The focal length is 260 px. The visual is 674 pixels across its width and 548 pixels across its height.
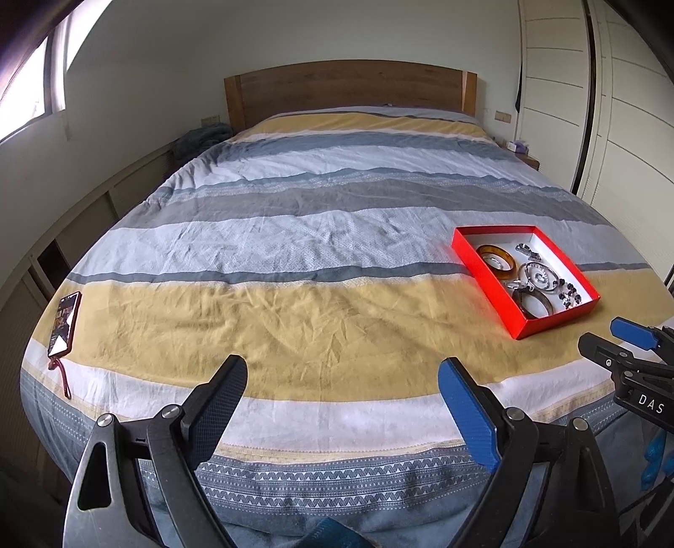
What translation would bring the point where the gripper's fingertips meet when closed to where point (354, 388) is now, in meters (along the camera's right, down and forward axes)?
(0.011, 0.063, 0.109)

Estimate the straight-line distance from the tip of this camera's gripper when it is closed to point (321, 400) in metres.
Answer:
0.13

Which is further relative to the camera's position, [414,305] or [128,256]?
[128,256]

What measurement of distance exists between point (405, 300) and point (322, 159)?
26.30 inches

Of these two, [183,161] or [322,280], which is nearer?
[322,280]

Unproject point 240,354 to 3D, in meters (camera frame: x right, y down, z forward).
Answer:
(-0.115, 0.075, 0.268)

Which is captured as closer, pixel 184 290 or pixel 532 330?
pixel 532 330

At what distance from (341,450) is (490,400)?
17.1cm

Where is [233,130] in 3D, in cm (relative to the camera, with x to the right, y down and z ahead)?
(-82.2, -117.2, 155.6)

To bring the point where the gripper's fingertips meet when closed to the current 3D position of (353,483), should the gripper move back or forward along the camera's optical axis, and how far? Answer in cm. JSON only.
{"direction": "forward", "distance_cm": 2.8}

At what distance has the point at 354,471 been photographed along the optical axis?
16.8cm

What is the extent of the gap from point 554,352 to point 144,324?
561 millimetres

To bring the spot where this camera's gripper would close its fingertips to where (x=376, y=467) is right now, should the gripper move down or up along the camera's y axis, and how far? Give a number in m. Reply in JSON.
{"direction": "down", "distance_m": 0.108}

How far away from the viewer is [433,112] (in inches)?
52.44

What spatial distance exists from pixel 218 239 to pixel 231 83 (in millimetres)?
1716

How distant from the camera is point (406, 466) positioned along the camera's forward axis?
0.17 m

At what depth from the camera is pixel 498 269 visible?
364 mm

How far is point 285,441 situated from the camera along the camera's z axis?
203mm

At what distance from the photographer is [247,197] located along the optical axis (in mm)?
590

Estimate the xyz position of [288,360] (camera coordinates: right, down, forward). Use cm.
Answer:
(-5.8, 7.8, 26.4)

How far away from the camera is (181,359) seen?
0.26 m

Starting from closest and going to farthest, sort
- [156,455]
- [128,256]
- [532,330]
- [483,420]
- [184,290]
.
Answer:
1. [156,455]
2. [483,420]
3. [532,330]
4. [184,290]
5. [128,256]

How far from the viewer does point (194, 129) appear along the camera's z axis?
1490 millimetres

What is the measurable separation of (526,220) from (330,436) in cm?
57.8

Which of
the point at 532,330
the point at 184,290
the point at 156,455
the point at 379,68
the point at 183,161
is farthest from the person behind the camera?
the point at 183,161

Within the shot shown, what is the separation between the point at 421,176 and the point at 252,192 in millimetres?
457

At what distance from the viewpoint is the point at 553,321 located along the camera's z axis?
253mm
